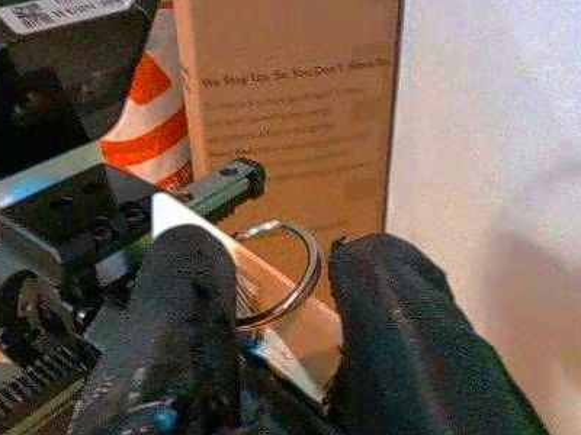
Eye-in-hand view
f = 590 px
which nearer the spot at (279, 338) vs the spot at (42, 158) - The spot at (279, 338)
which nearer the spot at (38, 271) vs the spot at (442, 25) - The spot at (38, 271)
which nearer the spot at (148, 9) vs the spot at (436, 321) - The spot at (436, 321)
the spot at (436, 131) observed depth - 47.6 cm
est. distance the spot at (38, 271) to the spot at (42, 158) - 2.8 cm
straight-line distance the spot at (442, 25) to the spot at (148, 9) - 35.7 cm
